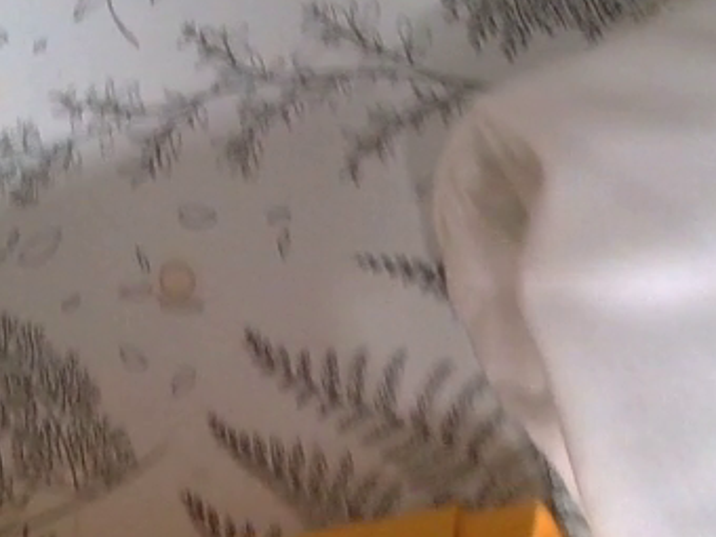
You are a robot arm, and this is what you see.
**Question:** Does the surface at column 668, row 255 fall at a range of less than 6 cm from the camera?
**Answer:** No

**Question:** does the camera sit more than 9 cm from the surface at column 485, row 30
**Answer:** Yes

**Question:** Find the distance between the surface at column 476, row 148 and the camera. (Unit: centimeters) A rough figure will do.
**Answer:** Roughly 15 cm

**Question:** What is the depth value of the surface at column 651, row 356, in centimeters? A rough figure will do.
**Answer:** Roughly 14 cm

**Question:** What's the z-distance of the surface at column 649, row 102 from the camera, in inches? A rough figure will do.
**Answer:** Roughly 5 in

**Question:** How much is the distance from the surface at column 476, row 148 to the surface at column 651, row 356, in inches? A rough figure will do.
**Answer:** Roughly 2 in

